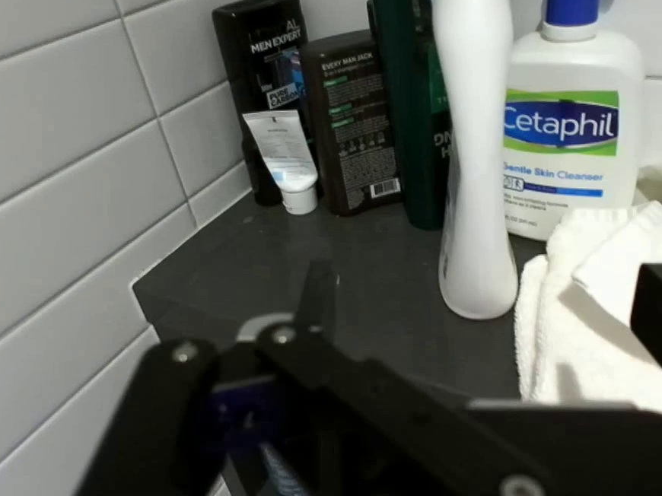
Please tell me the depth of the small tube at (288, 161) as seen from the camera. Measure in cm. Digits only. 45.4
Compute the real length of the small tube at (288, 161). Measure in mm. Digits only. 90
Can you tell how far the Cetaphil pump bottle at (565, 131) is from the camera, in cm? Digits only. 35.1
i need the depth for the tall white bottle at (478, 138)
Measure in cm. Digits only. 27.6
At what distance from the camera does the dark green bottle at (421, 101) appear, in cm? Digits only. 36.6
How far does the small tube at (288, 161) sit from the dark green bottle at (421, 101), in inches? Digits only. 5.4
